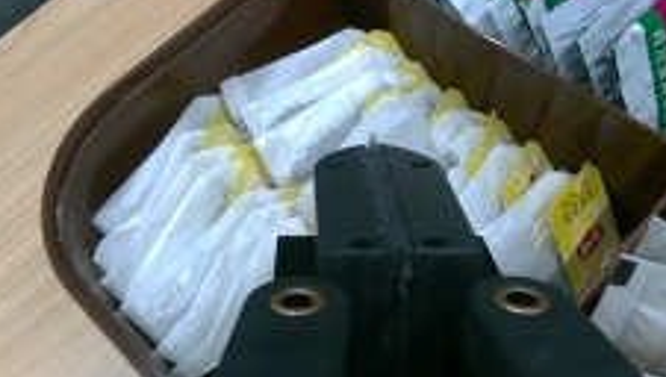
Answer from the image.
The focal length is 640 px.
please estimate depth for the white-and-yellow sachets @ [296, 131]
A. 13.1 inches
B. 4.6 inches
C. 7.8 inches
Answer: C
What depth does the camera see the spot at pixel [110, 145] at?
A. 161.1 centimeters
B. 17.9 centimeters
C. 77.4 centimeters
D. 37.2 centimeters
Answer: B
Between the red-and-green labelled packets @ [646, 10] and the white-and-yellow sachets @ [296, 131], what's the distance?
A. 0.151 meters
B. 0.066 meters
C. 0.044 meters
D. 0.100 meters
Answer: D
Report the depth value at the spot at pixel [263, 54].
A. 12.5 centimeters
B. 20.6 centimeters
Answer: B
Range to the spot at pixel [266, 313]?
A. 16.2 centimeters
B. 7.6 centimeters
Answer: B
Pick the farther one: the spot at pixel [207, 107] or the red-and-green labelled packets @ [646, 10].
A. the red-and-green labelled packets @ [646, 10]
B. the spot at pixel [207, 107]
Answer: B
